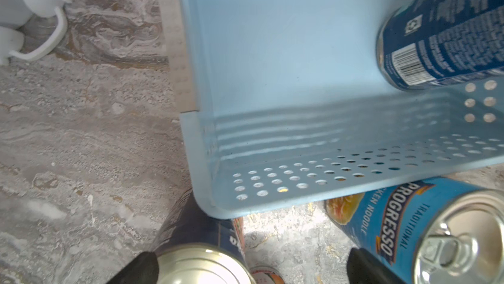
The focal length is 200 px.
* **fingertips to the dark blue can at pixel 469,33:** 7.4 inches
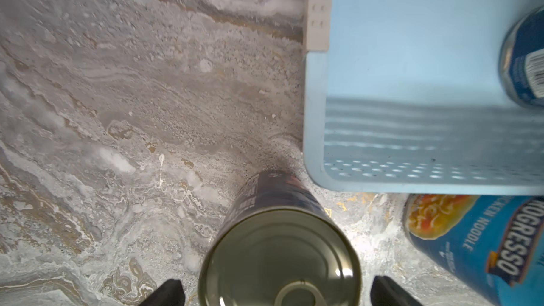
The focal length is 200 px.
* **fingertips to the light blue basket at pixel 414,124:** 7.1 inches
